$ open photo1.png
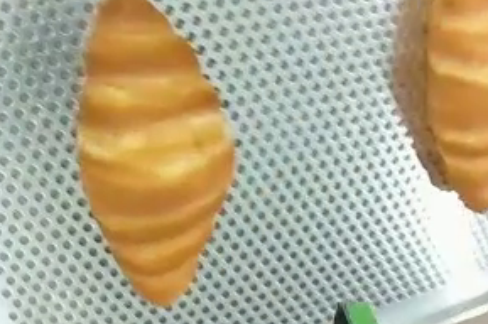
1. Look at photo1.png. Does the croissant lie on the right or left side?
left
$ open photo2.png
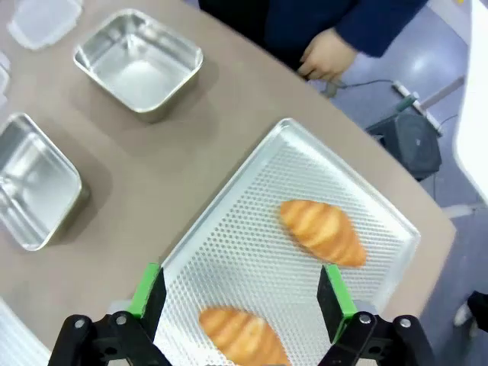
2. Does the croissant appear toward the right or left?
right
